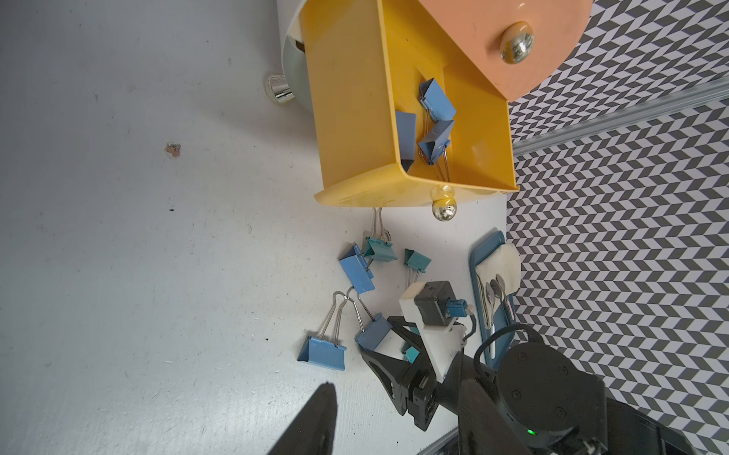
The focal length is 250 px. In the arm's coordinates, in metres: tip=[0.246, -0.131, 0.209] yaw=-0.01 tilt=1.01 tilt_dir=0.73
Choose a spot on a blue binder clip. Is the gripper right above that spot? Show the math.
Blue binder clip: at (322, 353)
Spot straight below the gripper: (215, 328)
Offset right in the image ≈ 0.104 m
Offset up in the image ≈ -0.037 m
Image right, in the arm's axes = (cos(yaw), sin(yaw)) = (cos(-0.01), sin(-0.01)) = (1.000, -0.010)
Image up, in the arm's axes = (-sin(yaw), cos(yaw)) = (0.010, 1.000)
Move = offset right × image right + offset up × image up = 0.104 × (1.000, -0.010) + (-0.037) × (0.010, 1.000) = (0.104, -0.038) m
New position = tip + move = (0.246, -0.131) + (0.104, -0.038) = (0.350, -0.169) m
Length of the move = √(0.104² + (-0.038)²) = 0.111 m
Lined up (within 0.02 m)? 0.111 ≥ 0.02, so no
